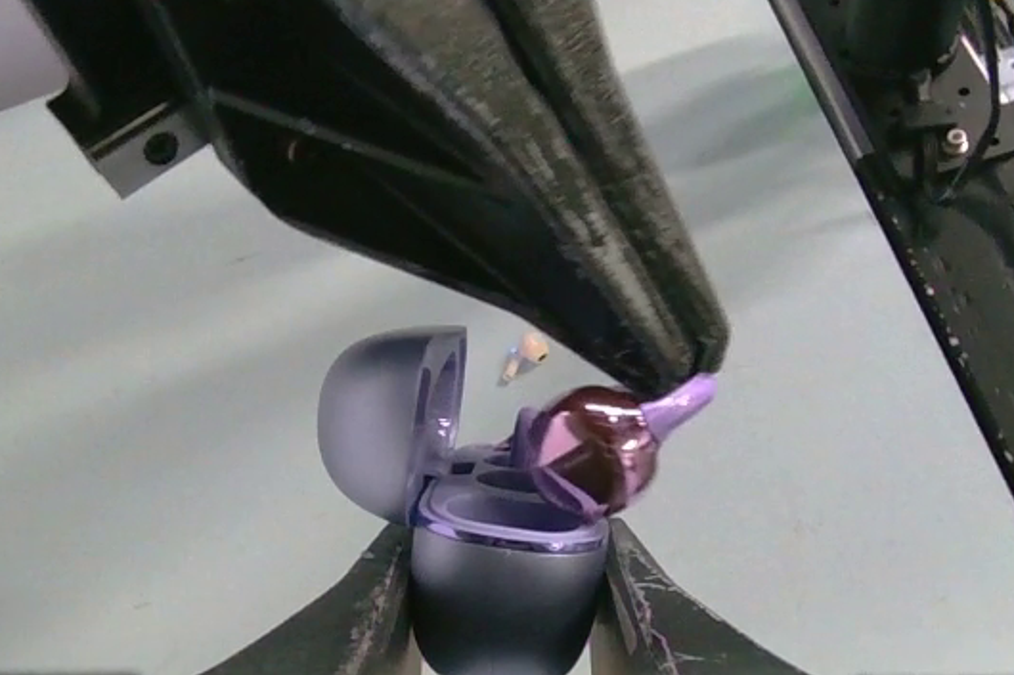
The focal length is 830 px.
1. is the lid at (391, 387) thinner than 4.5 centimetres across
yes
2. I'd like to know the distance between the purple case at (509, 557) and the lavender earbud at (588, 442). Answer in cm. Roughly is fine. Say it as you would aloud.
two centimetres
